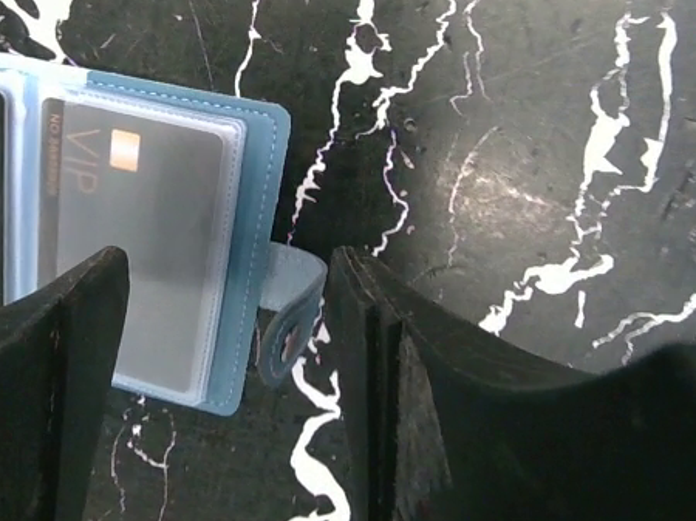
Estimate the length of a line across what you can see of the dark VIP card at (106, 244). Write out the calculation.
True span ~ 5.4 cm
Opposite edges: (38, 241), (218, 249)
Span in the image = sqrt((218 - 38)**2 + (249 - 241)**2) = 180 px
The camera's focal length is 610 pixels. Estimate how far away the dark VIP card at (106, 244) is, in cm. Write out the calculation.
Distance from the camera = focal length * true span / span in the image = 610 * 5.4 / 180 = 18.3 cm
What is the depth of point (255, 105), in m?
0.17
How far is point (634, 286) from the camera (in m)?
0.17
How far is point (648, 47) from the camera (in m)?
0.15
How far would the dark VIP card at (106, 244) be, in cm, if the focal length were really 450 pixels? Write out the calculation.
Distance from the camera = focal length * true span / span in the image = 450 * 5.4 / 180 = 13.5 cm
